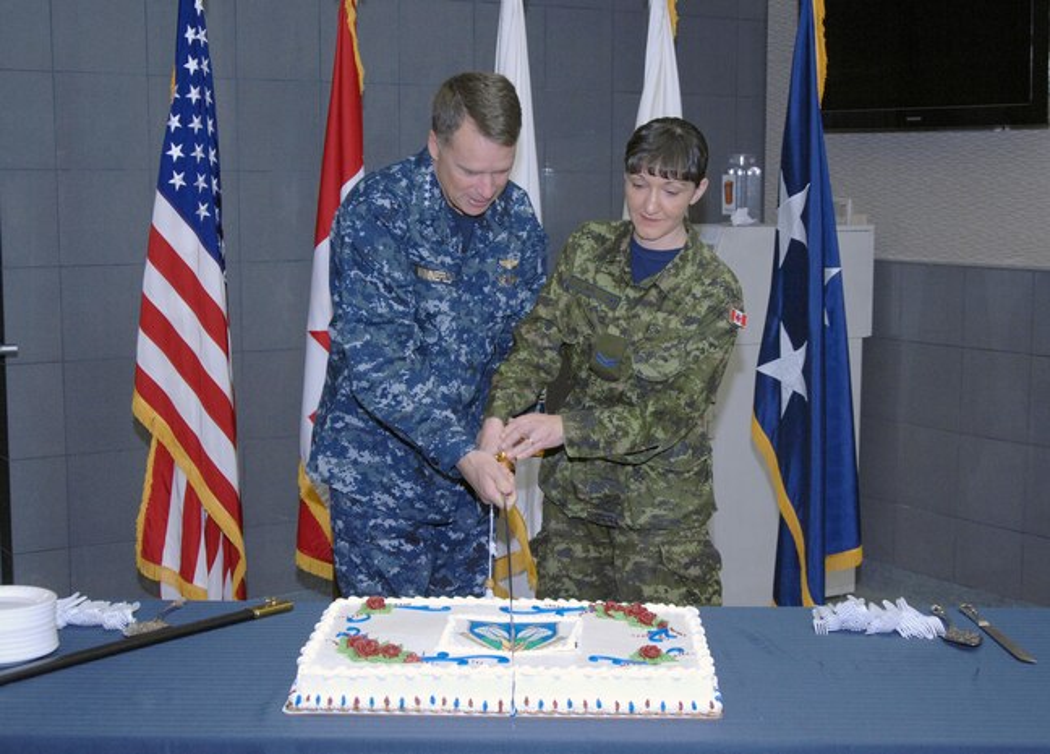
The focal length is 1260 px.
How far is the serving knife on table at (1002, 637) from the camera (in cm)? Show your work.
Opposite edges: (960, 604), (1032, 664)
Physical size ~ 14.6 cm
Size in pixels = sqrt((1032 - 960)**2 + (664 - 604)**2) = 94 px
Depth = focal length * physical size / size in pixels = 1260 * 14.6 / 94 = 195.7 cm
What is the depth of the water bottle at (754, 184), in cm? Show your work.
Opposite edges: (752, 156), (755, 221)
Physical size ~ 24.8 cm
Size in pixels = sqrt((755 - 752)**2 + (221 - 156)**2) = 65 px
Depth = focal length * physical size / size in pixels = 1260 * 24.8 / 65 = 480.7 cm
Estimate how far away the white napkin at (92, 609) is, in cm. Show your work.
Opposite edges: (55, 607), (138, 610)
Physical size ~ 13.0 cm
Size in pixels = sqrt((138 - 55)**2 + (610 - 607)**2) = 83 px
Depth = focal length * physical size / size in pixels = 1260 * 13.0 / 83 = 197.3 cm
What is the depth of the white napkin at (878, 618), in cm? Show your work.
Opposite edges: (812, 615), (942, 620)
Physical size ~ 20.5 cm
Size in pixels = sqrt((942 - 812)**2 + (620 - 615)**2) = 130 px
Depth = focal length * physical size / size in pixels = 1260 * 20.5 / 130 = 198.7 cm
